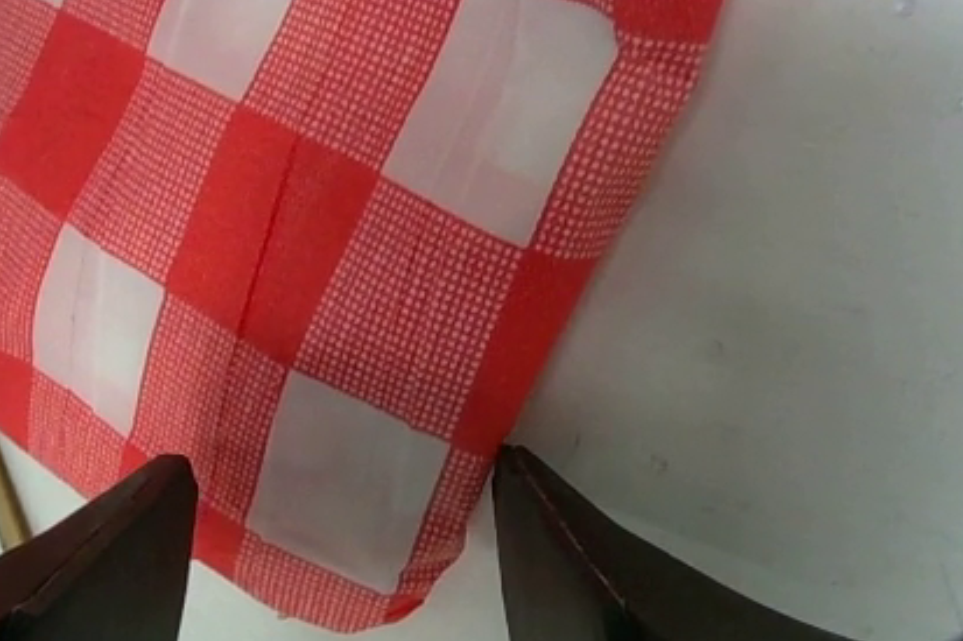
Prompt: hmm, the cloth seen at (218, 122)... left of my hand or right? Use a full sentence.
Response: In this image, the cloth seen at (218, 122) sits on the gripper's left.

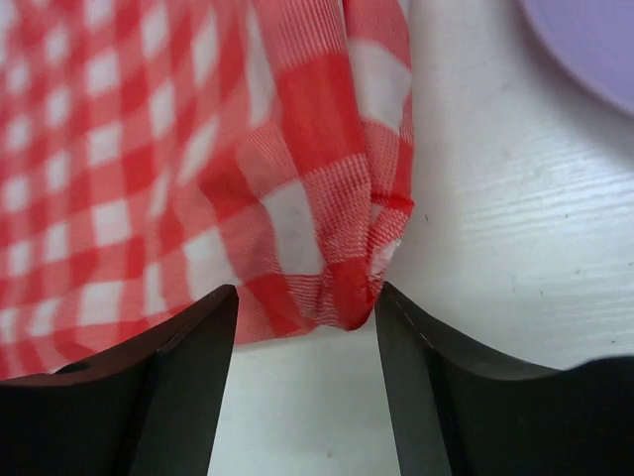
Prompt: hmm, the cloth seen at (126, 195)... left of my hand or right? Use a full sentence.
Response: In this image, the cloth seen at (126, 195) sits on the gripper's left.

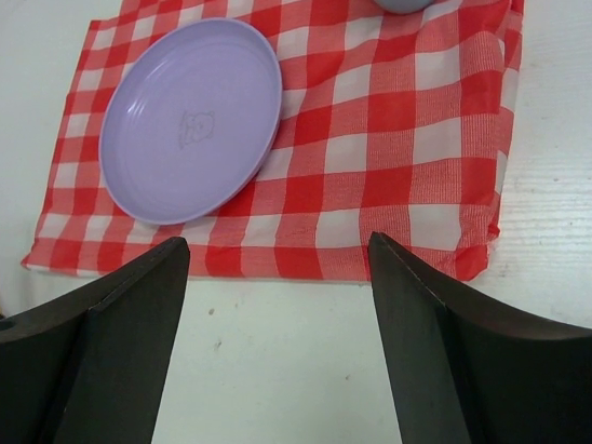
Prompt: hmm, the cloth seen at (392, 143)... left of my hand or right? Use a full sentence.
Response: In this image, the cloth seen at (392, 143) sits on the gripper's right.

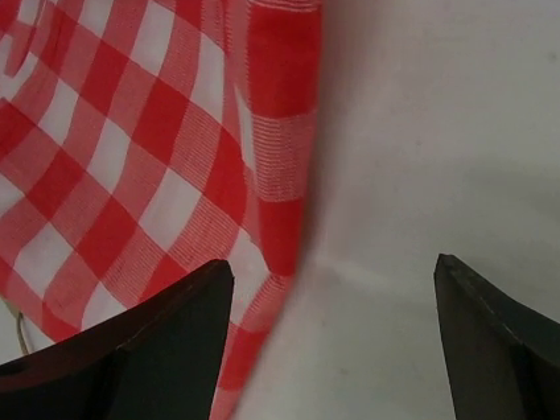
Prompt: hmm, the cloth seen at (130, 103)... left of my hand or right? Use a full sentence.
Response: In this image, the cloth seen at (130, 103) sits on the gripper's left.

